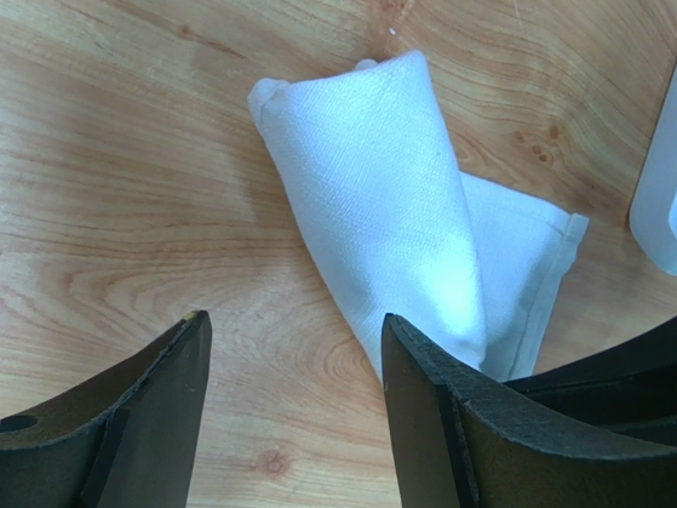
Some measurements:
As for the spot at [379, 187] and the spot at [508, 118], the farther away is the spot at [508, 118].
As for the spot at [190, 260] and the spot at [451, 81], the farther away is the spot at [451, 81].
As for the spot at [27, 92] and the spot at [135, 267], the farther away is the spot at [135, 267].
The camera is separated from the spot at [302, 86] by 14.4 centimetres.
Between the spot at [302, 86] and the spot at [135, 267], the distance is 7.5 centimetres.
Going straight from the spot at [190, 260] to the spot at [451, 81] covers 11.3 centimetres.
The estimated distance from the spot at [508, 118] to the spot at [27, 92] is 16.9 centimetres.
